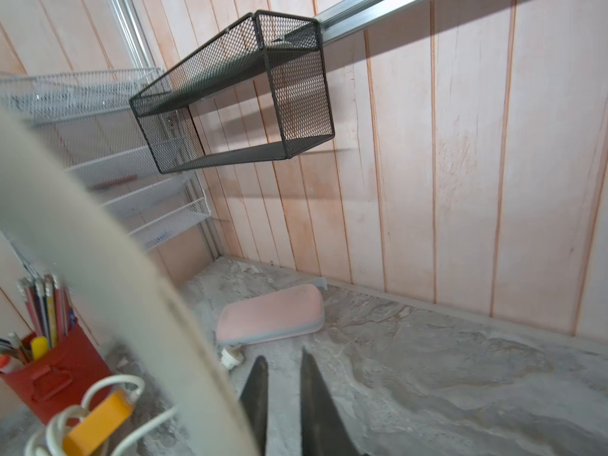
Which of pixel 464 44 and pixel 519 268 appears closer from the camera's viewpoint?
pixel 464 44

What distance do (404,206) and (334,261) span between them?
17.6 centimetres

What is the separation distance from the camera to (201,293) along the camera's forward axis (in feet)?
1.851

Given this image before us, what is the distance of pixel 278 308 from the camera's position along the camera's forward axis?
401mm

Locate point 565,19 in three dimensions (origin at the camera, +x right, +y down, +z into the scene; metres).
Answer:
(0.236, -0.176, 0.246)

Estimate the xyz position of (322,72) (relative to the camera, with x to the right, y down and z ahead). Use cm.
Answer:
(2.3, -18.9, 33.2)

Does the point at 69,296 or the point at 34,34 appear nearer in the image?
the point at 69,296

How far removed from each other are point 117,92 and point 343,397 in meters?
0.625

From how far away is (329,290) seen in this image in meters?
0.473

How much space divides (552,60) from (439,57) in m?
0.098

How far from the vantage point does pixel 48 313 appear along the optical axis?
326 mm

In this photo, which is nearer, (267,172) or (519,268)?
(519,268)

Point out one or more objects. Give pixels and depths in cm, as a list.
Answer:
- pink case [271,320]: 38.9 cm
- yellow strip [98,422]: 27.0 cm

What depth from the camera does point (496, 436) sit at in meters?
0.248

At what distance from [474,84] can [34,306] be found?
0.606 meters

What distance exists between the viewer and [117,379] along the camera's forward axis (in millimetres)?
288

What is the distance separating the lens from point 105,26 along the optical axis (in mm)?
502

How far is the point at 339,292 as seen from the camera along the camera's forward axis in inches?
18.18
